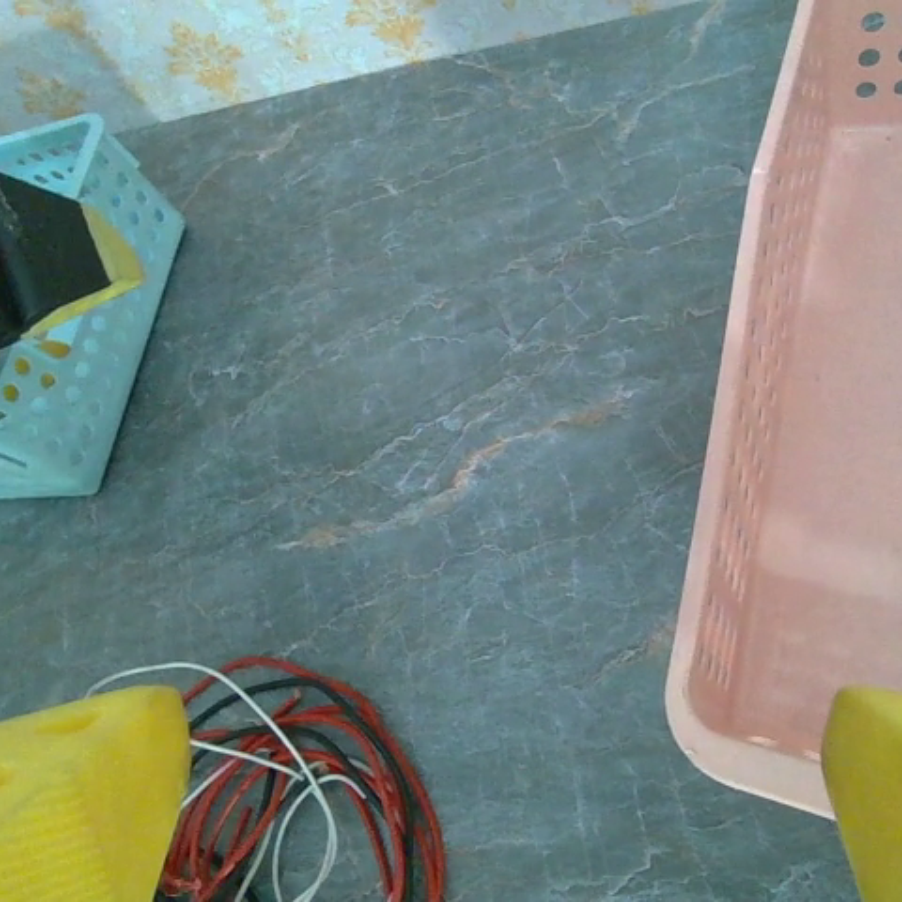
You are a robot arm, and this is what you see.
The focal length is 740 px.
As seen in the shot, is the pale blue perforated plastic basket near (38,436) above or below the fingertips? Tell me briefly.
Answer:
The pale blue perforated plastic basket near (38,436) appears above the fingertips in the shot.
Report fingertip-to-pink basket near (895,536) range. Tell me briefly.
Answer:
About 8.4 inches from the pink basket near (895,536).
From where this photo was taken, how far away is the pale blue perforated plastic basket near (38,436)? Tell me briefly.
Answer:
14.7 inches from the camera.
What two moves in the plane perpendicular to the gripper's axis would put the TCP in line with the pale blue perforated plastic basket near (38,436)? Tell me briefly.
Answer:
Move 9.4 inches to the left and 3.4 inches down.
